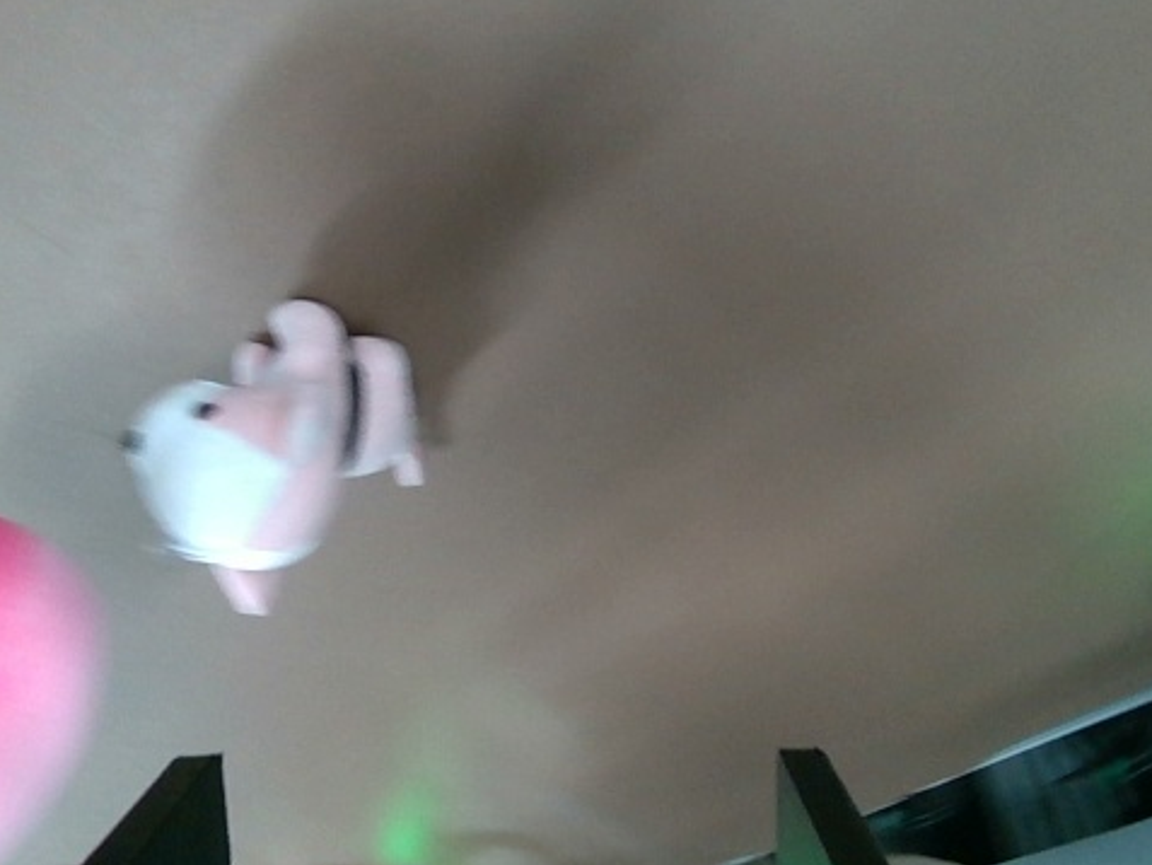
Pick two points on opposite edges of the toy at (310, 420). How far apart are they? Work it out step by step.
True size ≈ 18.6 cm
Opposite edges: (166, 542), (399, 346)
Apparent size = √((399 − 166)² + (542 − 346)²) = 304 px
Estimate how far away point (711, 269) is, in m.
0.56
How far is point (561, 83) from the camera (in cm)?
50.4
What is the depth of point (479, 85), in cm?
50.9
